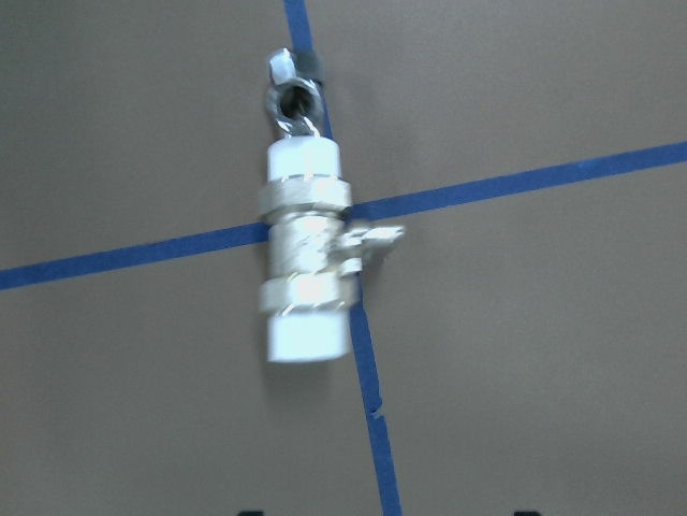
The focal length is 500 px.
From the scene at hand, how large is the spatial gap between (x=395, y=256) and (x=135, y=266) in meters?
0.13

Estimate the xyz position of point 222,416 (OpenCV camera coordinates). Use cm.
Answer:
(-6.3, 8.3, 25.8)

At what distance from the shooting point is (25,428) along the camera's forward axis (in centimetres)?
25.9

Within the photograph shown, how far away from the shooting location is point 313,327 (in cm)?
21.9

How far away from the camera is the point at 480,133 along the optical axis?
0.799 feet

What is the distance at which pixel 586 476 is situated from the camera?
0.847 ft

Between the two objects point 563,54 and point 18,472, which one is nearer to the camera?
point 563,54

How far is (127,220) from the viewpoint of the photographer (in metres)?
0.25

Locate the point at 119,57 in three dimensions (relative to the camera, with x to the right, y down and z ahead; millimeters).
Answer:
(-110, -97, 242)

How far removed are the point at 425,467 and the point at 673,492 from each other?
5.17 inches

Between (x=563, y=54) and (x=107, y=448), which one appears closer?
(x=563, y=54)

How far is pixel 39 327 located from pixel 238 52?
0.567ft

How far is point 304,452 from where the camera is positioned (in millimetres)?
259

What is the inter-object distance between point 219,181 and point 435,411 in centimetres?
16.1

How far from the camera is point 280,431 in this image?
0.26 m

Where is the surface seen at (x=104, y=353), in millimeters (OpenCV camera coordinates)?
(-123, 50, 255)

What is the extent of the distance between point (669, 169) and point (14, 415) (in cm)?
35.7

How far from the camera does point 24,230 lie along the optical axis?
250 millimetres

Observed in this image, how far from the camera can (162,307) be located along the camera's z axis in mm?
253

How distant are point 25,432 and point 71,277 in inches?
3.42
